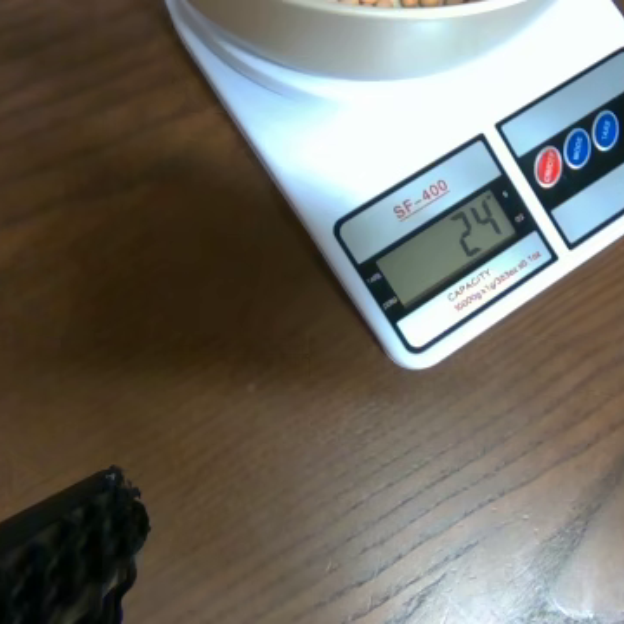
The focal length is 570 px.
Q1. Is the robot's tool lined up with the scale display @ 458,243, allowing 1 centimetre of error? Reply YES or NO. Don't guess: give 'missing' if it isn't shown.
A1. NO

